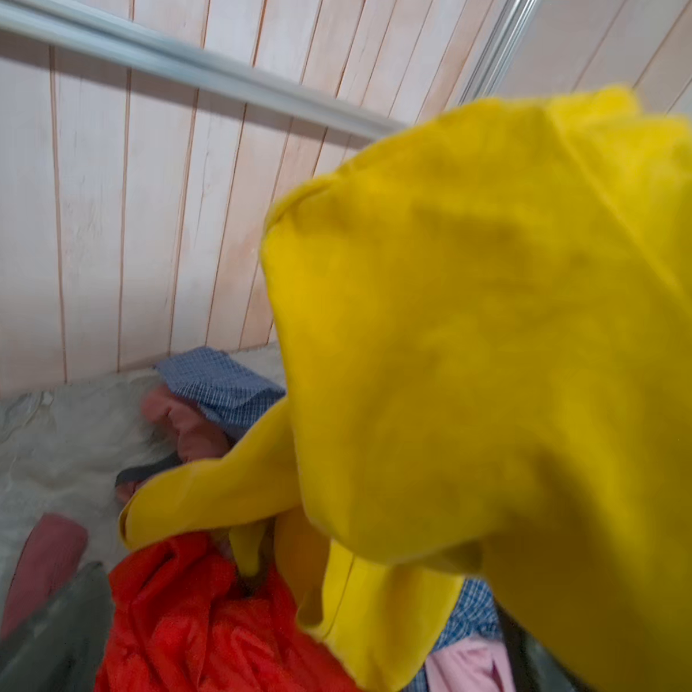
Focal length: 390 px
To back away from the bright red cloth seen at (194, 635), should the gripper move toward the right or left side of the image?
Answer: right
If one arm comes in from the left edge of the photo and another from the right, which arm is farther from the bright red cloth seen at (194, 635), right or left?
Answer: right
